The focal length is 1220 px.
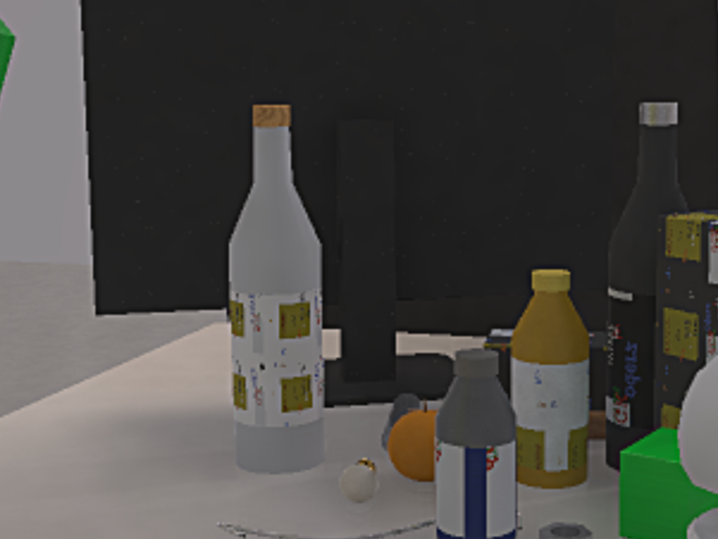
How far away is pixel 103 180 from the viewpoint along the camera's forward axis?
121.5cm

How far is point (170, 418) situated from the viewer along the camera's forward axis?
1.183 metres

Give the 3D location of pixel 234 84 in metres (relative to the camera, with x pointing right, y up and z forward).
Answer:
(-0.123, 0.185, 1.224)

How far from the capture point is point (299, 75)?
4.047 ft

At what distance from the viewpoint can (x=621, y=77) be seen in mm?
1470

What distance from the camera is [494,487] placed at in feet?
2.624

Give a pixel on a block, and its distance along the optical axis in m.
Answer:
(659, 492), 0.833 m

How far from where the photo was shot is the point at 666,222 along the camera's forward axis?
910 millimetres

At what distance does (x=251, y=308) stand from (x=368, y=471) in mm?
166

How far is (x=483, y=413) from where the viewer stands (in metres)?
0.795

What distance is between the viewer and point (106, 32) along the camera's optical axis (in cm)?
119.4

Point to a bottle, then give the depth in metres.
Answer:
[475,466], 0.796 metres

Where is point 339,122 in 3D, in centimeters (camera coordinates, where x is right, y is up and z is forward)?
(-1.8, 14.7, 122.3)
